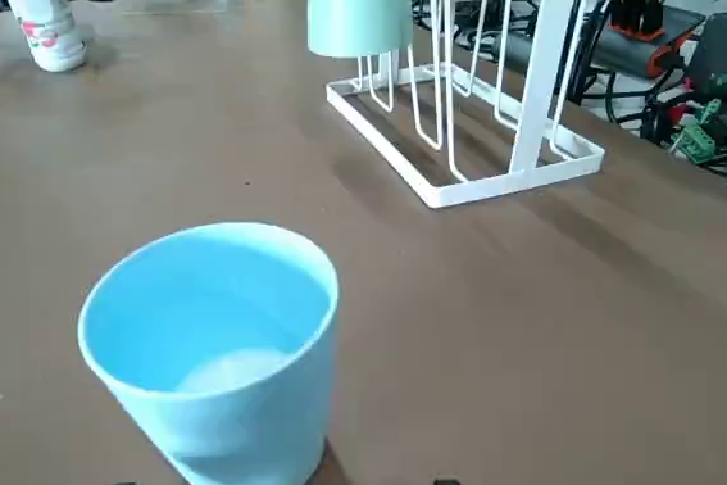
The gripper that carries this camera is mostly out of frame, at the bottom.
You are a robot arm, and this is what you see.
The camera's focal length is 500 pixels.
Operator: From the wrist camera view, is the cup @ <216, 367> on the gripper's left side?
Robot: Yes.
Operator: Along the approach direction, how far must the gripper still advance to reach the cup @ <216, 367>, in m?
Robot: 0.047 m.
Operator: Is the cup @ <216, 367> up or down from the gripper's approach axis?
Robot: Up.
